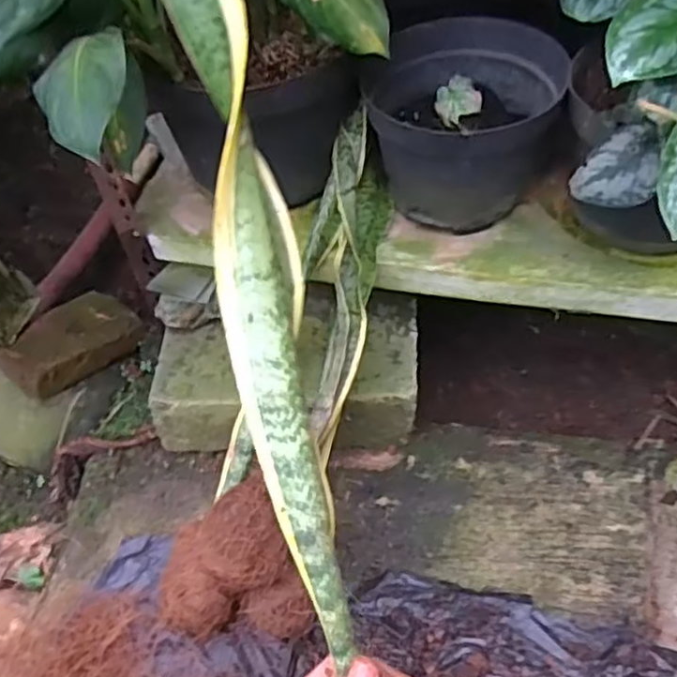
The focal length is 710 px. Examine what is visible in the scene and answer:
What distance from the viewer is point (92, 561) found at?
669 millimetres

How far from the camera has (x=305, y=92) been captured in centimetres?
61.4

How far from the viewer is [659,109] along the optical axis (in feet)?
1.543

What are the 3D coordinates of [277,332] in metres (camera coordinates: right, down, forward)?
(-0.029, -0.002, 0.338)

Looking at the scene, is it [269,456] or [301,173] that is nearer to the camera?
[269,456]

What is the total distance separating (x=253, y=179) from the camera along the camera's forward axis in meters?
0.342

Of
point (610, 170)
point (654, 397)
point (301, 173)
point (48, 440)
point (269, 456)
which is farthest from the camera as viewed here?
point (654, 397)

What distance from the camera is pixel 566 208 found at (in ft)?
2.280

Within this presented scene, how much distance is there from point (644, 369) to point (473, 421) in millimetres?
222

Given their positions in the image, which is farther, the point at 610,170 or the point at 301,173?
the point at 301,173

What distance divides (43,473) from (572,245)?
619mm

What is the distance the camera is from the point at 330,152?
2.211ft

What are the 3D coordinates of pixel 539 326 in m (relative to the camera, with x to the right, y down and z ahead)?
(0.264, -0.013, 0.943)

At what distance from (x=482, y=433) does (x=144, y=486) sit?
1.159ft

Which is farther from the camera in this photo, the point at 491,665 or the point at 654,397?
the point at 654,397

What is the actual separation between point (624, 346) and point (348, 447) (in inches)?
15.63

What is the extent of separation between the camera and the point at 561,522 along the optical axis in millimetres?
645

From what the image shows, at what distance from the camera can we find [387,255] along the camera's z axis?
672mm

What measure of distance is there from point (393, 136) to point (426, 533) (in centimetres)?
35.6

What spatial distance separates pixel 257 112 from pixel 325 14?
108mm

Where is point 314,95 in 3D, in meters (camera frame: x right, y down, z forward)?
(-0.021, -0.202, 0.619)

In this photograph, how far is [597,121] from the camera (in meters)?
0.584

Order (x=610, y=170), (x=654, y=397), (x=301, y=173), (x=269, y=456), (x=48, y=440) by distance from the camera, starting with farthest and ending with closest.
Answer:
(x=654, y=397) > (x=48, y=440) > (x=301, y=173) > (x=610, y=170) > (x=269, y=456)
